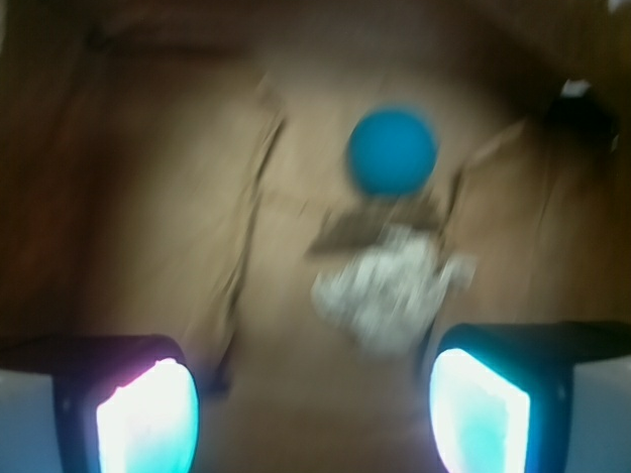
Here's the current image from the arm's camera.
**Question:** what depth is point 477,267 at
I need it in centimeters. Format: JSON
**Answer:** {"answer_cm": 17.4}

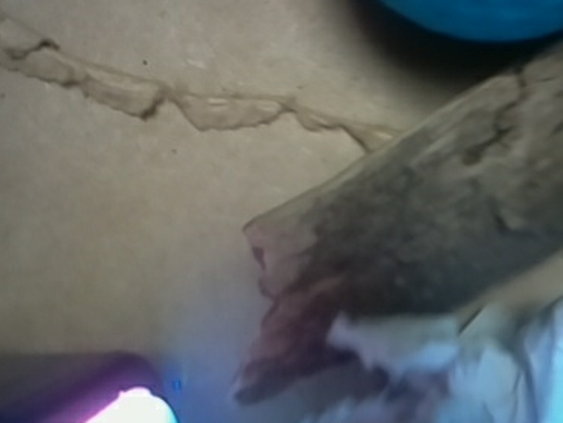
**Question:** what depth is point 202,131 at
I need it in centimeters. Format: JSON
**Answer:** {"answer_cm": 6.6}

